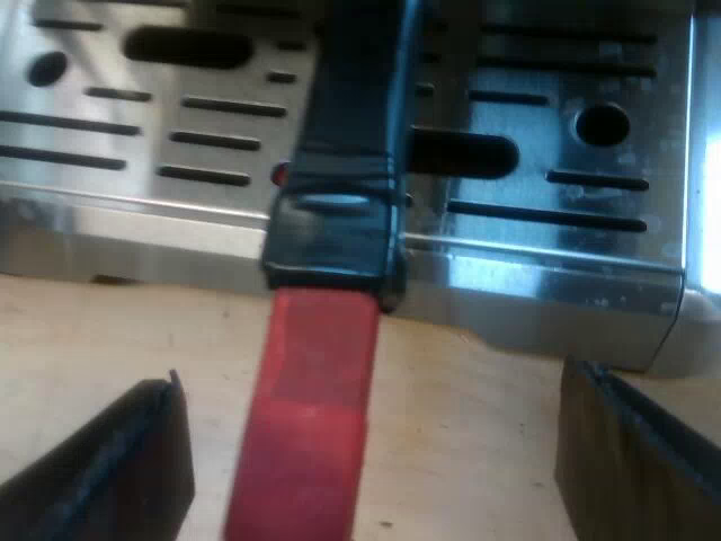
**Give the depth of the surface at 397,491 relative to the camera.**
I'd say 26.2 centimeters.

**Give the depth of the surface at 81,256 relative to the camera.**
I'd say 27.3 centimeters.

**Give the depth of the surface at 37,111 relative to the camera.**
I'd say 27.7 centimeters.

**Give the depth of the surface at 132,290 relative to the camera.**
I'd say 30.6 centimeters.

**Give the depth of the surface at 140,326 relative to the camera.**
I'd say 29.9 centimeters.

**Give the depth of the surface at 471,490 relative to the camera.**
I'd say 26.0 centimeters.

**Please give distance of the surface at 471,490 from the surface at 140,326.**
About 15.5 centimeters apart.

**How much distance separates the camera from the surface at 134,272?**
Estimated at 27.5 centimeters.

